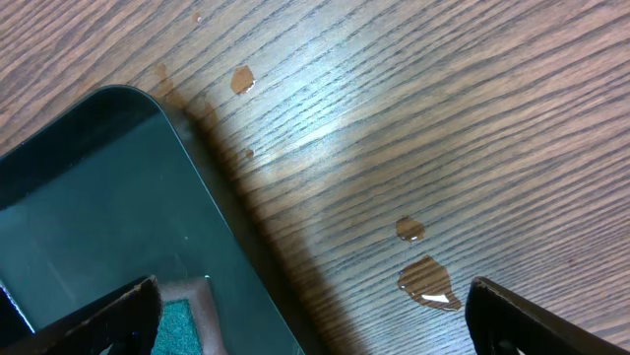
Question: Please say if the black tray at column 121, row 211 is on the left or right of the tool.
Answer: left

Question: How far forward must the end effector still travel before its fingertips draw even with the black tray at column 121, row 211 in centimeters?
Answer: 9.1

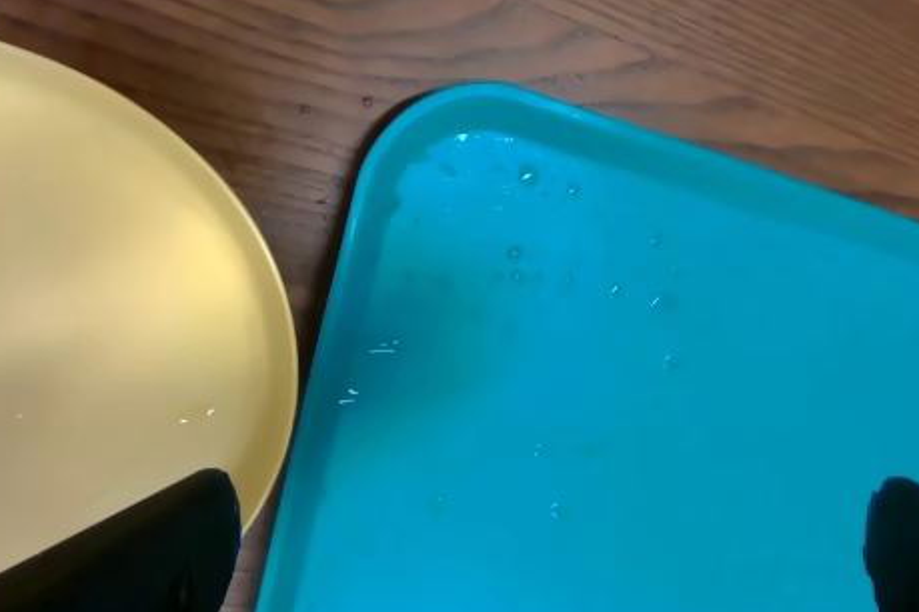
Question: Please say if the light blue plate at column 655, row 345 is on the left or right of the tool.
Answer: right

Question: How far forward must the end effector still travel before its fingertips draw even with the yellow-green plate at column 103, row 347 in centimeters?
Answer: 10.1

